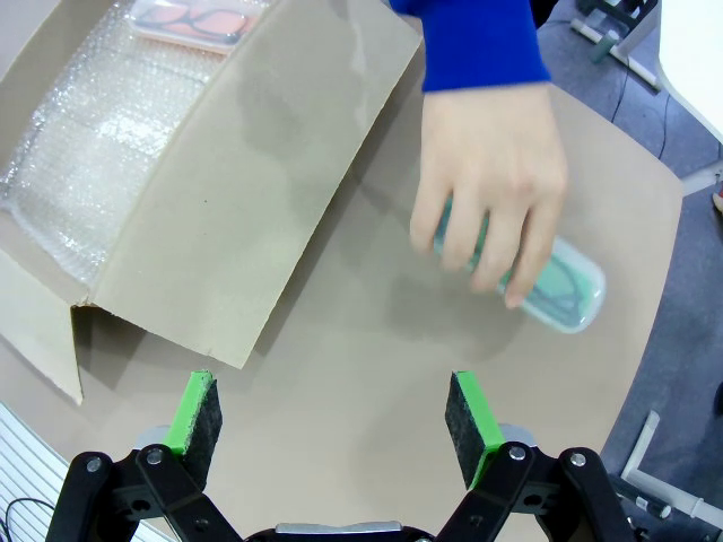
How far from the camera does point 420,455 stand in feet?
1.097

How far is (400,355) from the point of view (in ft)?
1.124

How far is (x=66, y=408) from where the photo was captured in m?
0.325

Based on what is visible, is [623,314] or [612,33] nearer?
[623,314]

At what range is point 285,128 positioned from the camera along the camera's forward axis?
0.292m

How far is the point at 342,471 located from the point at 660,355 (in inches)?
57.04

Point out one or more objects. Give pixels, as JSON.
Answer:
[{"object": "mint green case", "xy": [565, 288]}]

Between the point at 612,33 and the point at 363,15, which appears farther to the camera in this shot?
the point at 612,33

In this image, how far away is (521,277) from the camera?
24.8cm

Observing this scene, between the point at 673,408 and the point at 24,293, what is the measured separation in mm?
1832

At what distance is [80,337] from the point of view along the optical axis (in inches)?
13.07

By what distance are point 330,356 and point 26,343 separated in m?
0.286

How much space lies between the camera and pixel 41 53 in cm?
28.8

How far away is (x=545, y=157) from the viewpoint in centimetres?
21.9

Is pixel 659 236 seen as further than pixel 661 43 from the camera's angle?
No

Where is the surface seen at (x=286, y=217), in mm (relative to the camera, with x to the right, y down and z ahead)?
(-57, -47, 303)

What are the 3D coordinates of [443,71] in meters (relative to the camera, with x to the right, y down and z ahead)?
(0.050, -0.126, 0.224)

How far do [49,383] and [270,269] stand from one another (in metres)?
0.282
